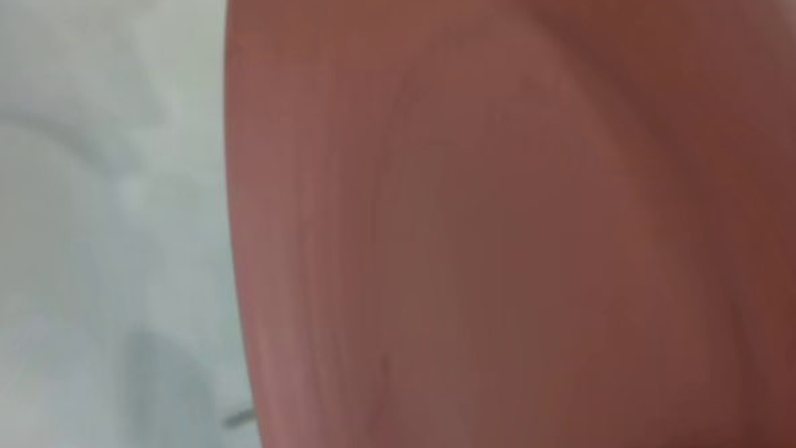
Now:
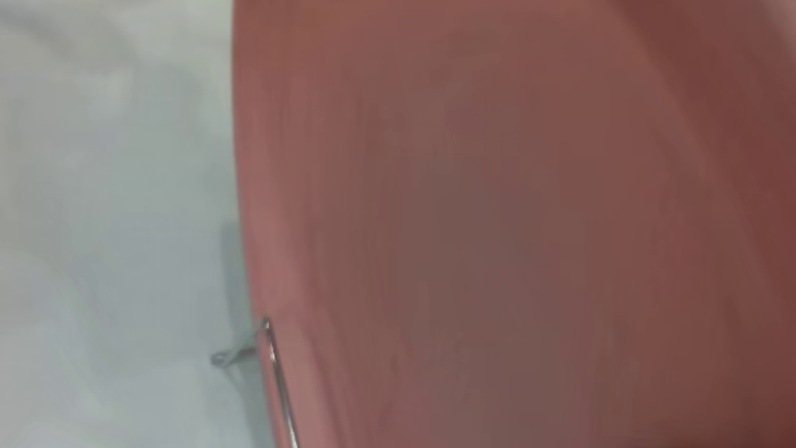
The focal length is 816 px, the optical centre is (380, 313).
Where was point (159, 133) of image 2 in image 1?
[163, 225]
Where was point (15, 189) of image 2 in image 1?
[48, 265]
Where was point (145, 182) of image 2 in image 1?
[152, 263]
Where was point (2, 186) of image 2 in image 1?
[37, 263]
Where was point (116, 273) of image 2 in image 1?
[129, 335]
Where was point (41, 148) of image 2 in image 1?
[68, 233]
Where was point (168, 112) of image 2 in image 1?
[170, 208]
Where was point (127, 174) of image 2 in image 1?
[137, 256]
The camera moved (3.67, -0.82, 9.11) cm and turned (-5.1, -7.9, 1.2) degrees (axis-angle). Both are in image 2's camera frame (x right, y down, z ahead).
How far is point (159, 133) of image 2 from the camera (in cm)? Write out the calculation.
Match in image 1: (163, 225)
Lens distortion: small
Corrected for the turn = (163, 225) rotated by (5.1, 7.9, -1.2) degrees = (275, 157)
Shift in x = 275 - 159 = 116 px
Pixels from centre = 275 - 380 = -105 px
Depth = (focal length * move right - pixels from centre * move ahead) / shift = (816 * 3.67 - (-105) * 9.11) / 116 = (2994.72 - (-956.55)) / 116 = 3951.27 / 116 = 34.1 cm
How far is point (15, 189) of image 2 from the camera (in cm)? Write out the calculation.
Match in image 1: (48, 265)
Lens distortion: small
Corrected for the turn = (48, 265) rotated by (5.1, 7.9, -1.2) degrees = (169, 201)
Shift in x = 169 - 15 = 154 px
Pixels from centre = 169 - 380 = -211 px
Depth = (focal length * move right - pixels from centre * move ahead) / shift = (816 * 3.67 - (-211) * 9.11) / 154 = (2994.72 - (-1922.21)) / 154 = 4916.93 / 154 = 31.9 cm
